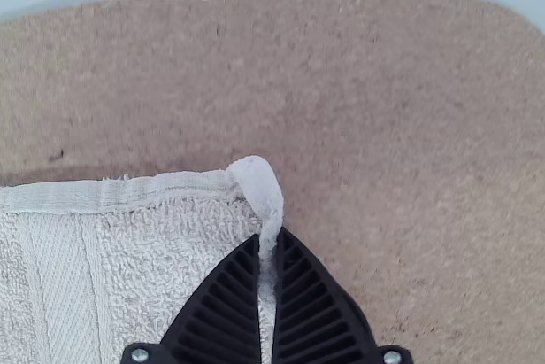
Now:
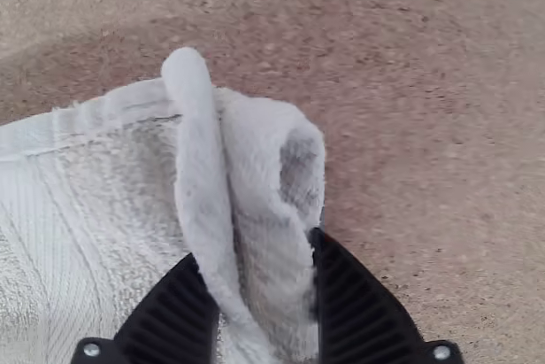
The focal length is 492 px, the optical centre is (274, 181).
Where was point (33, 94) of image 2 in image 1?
out of view
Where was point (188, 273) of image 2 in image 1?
on the gripper
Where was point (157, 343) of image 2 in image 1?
on the gripper
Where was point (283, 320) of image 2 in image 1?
out of view
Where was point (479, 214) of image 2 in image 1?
out of view
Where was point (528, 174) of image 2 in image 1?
out of view
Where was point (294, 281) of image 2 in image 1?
out of view
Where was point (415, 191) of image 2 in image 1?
out of view
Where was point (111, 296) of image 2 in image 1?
out of view
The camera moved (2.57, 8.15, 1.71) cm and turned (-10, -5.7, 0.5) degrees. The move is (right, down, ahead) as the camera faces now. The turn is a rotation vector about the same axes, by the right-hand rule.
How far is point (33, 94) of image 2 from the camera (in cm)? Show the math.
In image 1: out of view, so can't triangulate
Depth by eye ~ 12.8 cm
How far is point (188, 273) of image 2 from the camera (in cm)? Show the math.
In image 1: it moves with the camera, so can't triangulate
Depth by eye ~ 11.5 cm
